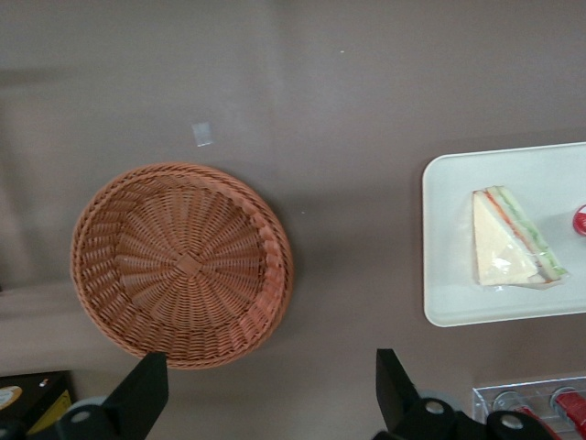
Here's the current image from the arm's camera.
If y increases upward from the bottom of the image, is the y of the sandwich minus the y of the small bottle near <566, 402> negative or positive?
positive
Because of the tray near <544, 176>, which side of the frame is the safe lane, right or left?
left
